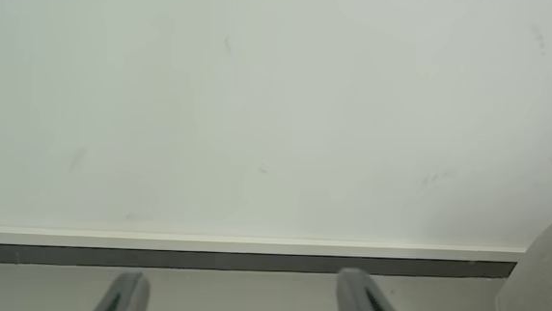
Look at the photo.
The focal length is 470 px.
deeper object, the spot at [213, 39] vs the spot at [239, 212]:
The spot at [239, 212].
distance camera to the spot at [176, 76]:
65.7 cm.
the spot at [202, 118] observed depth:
68.9 cm.
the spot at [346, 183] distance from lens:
78.4 cm.
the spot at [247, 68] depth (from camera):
67.1 cm.
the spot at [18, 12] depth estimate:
58.6 cm.
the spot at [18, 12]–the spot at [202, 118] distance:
26.3 cm.
